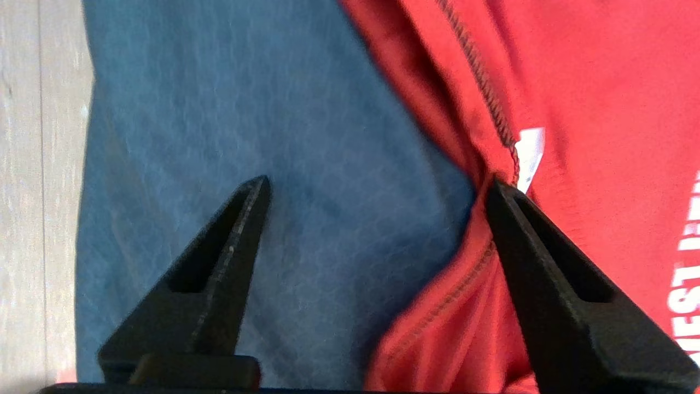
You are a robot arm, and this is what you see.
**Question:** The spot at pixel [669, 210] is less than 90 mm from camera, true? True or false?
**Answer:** false

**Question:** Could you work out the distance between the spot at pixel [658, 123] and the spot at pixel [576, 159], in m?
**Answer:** My estimate is 0.039 m.

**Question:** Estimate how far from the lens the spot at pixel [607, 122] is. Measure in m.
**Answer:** Roughly 0.139 m from the viewpoint.

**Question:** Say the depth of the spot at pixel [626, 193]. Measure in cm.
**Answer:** About 14.7 cm.

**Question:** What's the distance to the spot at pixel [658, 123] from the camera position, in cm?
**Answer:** The spot at pixel [658, 123] sits about 14.2 cm away.

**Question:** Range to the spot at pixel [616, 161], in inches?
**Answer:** Around 5.6 in.

